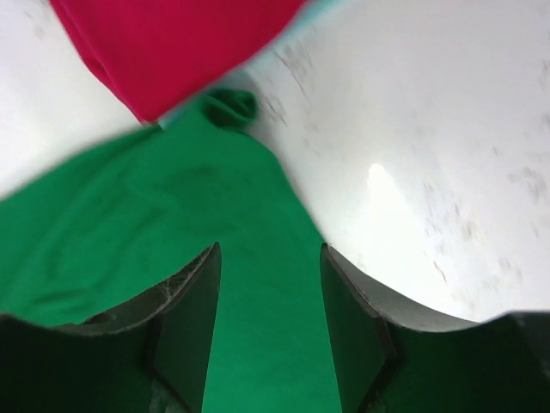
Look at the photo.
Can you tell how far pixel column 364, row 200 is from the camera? Approximately 20.1 cm.
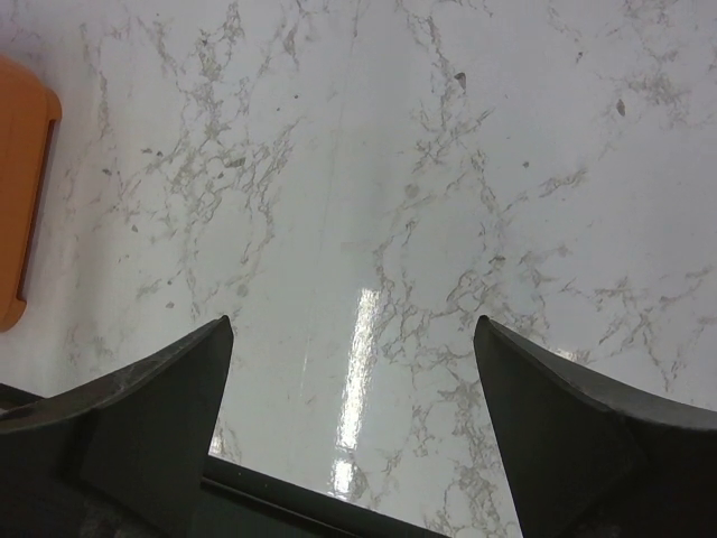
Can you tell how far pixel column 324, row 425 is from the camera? Approximately 39.7 cm.
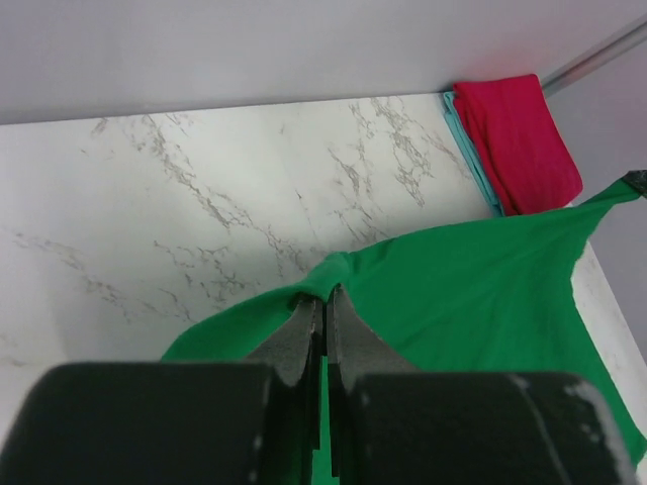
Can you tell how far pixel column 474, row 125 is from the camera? Approximately 50.0 cm.
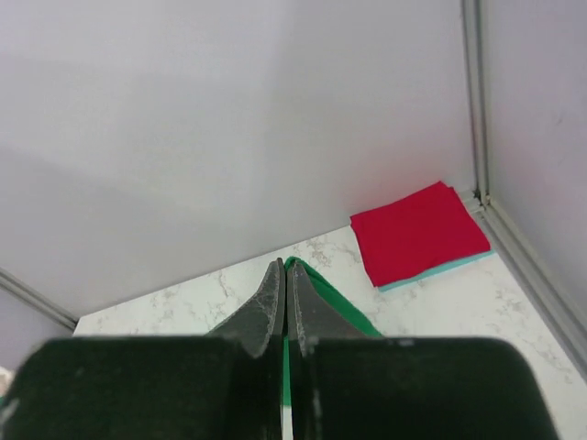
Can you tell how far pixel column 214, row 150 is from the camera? Approximately 73.3 cm.
